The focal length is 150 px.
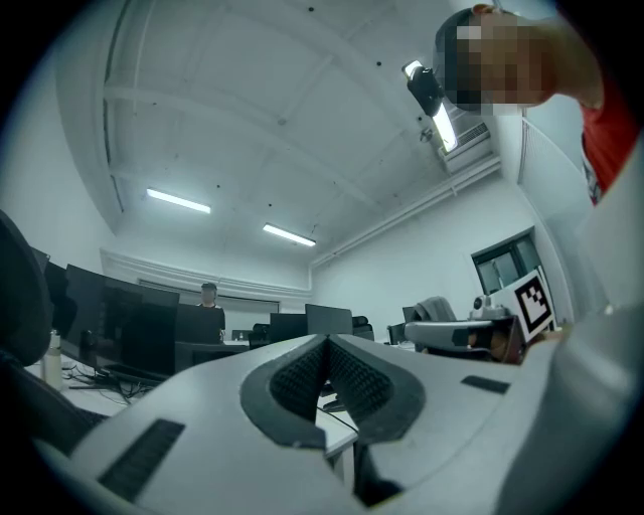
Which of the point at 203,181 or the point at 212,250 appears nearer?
the point at 203,181

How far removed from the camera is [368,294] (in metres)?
3.067

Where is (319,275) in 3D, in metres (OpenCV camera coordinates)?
(-0.083, 0.511, 4.301)

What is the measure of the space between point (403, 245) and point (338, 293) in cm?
185.7

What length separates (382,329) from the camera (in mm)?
2664

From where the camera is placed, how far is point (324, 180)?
2553 millimetres

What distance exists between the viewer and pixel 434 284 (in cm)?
218.6

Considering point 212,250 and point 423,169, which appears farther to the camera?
point 212,250

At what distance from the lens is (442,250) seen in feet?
7.140

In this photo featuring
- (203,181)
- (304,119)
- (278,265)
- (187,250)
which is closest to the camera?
(304,119)

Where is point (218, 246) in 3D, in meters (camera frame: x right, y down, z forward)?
(-2.532, -0.254, 3.296)

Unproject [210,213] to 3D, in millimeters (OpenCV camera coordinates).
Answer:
(-2507, -982, 2900)

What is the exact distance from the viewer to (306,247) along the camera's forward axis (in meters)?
4.382

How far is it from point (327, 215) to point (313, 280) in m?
1.979

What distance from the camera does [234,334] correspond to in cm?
283.7

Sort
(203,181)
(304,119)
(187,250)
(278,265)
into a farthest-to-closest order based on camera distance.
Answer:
(278,265) → (187,250) → (203,181) → (304,119)

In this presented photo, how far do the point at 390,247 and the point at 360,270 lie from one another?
82.7 centimetres

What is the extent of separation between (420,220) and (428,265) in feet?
2.812

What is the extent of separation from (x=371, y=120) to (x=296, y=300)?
14.295 ft

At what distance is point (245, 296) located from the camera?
353.8 centimetres

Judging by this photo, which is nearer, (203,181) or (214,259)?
(203,181)

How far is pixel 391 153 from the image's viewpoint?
207.8cm

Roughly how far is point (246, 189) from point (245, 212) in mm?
630
